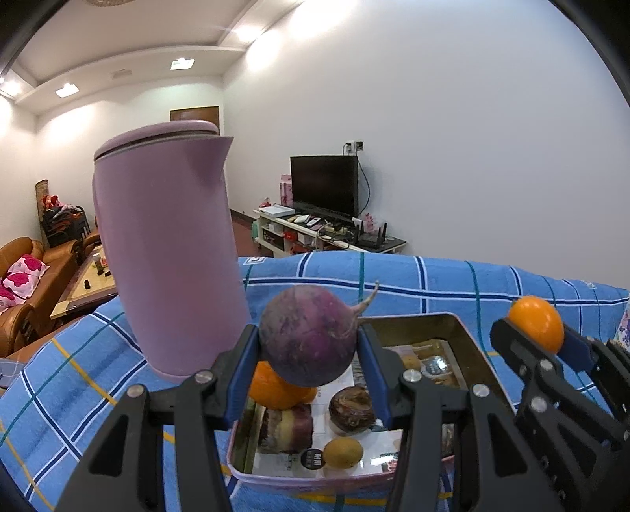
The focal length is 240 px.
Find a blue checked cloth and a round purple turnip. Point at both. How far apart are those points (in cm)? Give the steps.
Blue checked cloth: at (432, 284), depth ≈ 27.5 cm
Round purple turnip: at (308, 334), depth ≈ 9.9 cm
Gap across the image ≈ 15.7 cm
Depth gap = 27.5 - 9.9 = 17.6 cm
Straight-line distance = √(gap across the image² + depth gap²) = √(15.7² + 17.6²) = 23.6 cm
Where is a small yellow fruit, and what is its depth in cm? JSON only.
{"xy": [342, 453], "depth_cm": 12.6}
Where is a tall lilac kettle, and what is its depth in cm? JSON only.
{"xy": [169, 256], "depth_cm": 15.9}
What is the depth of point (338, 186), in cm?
171.2
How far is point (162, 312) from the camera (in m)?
0.170
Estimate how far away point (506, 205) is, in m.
0.907
